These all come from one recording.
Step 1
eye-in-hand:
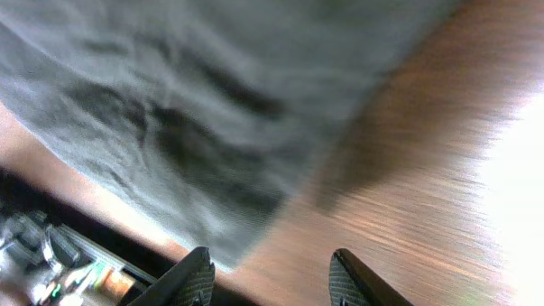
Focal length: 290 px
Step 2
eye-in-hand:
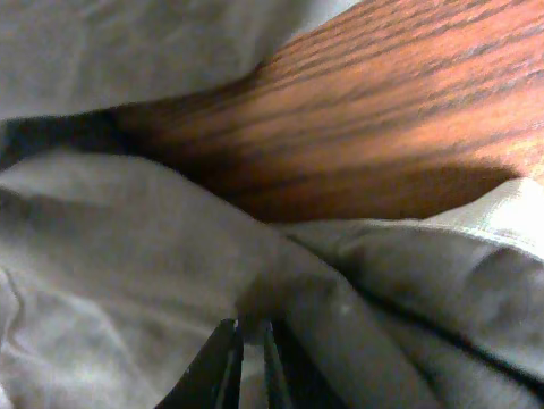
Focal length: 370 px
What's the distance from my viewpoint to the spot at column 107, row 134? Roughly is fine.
13cm.
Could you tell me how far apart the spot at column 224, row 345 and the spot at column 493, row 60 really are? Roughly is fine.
9cm.
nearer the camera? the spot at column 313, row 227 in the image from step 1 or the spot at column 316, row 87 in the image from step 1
The spot at column 316, row 87 in the image from step 1.
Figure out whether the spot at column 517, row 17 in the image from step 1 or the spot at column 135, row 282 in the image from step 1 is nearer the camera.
The spot at column 517, row 17 in the image from step 1.
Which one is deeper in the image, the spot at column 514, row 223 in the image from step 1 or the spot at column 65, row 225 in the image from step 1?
The spot at column 65, row 225 in the image from step 1.
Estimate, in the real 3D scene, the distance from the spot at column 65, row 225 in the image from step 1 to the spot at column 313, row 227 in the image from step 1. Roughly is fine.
29cm.
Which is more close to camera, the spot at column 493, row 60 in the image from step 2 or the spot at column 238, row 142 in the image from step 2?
The spot at column 493, row 60 in the image from step 2.
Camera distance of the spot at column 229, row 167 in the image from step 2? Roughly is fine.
12cm.
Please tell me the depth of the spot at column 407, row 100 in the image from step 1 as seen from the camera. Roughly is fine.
6cm.
